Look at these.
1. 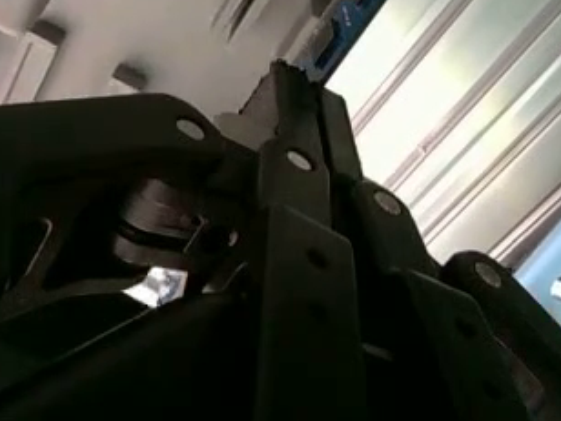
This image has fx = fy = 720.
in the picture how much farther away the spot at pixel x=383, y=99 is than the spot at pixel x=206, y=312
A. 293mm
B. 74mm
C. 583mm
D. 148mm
A
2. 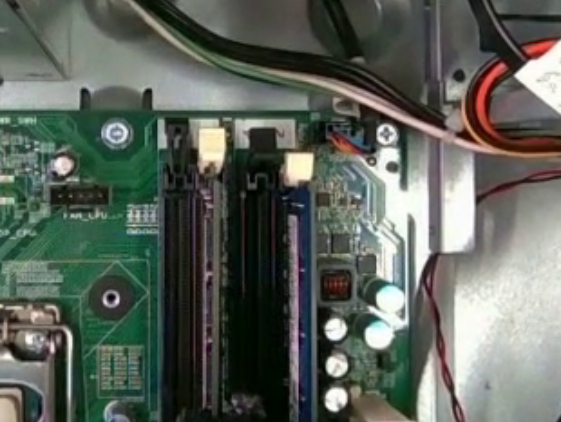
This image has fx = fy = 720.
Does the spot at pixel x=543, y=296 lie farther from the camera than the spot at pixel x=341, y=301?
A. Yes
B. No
A
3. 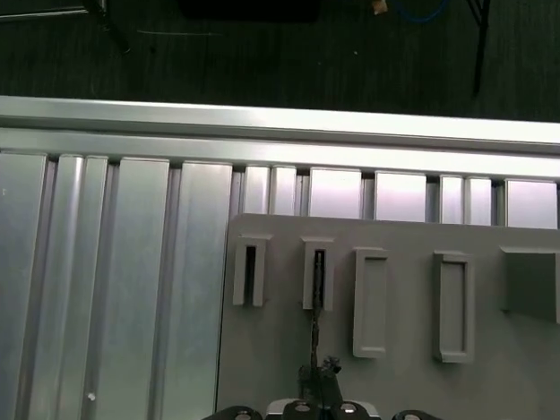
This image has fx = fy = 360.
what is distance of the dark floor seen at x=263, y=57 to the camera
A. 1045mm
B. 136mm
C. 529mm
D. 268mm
A
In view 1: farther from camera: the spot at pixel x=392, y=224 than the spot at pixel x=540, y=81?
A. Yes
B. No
B
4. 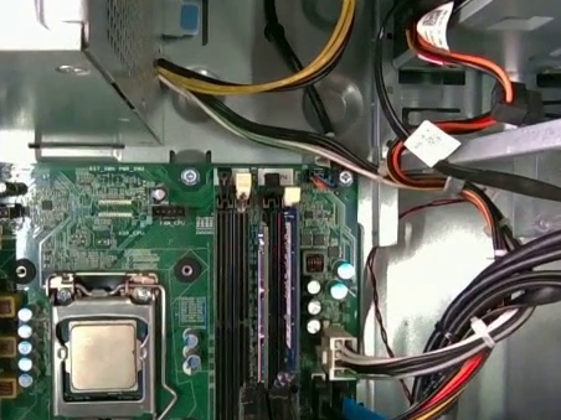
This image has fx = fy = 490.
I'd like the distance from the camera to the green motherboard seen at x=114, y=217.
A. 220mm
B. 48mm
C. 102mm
A
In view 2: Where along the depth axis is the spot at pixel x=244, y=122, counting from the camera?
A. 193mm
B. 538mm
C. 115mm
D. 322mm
A
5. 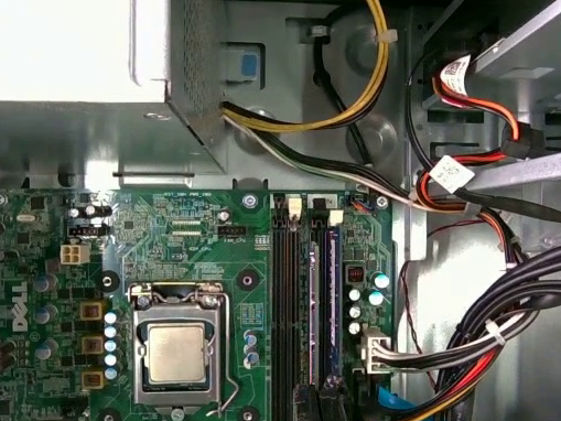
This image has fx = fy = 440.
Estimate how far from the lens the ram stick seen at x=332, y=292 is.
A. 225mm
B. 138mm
A
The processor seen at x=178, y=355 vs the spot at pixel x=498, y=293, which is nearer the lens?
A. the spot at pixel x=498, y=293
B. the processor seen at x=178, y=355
A
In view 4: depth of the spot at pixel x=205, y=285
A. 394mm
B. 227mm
B
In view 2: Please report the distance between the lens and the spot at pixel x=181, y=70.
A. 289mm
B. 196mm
B
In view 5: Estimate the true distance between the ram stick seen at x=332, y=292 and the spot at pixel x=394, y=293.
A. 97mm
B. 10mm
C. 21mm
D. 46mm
D
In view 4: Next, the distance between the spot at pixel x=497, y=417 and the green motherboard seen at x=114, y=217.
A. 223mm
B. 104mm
A
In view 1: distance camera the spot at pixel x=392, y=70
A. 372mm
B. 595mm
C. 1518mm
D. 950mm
A
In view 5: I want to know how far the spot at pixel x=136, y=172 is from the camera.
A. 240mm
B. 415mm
A
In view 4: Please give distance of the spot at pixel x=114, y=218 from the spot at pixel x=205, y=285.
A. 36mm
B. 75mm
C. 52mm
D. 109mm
C
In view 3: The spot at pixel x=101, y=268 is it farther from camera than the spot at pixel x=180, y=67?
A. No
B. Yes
A
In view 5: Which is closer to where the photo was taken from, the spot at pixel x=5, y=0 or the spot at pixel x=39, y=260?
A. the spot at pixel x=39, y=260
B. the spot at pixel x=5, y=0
B
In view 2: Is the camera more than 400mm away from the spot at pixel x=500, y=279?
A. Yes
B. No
B
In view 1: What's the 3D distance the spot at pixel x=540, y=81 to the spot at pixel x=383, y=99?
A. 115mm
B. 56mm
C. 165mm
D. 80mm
D
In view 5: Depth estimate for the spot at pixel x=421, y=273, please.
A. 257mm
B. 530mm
A
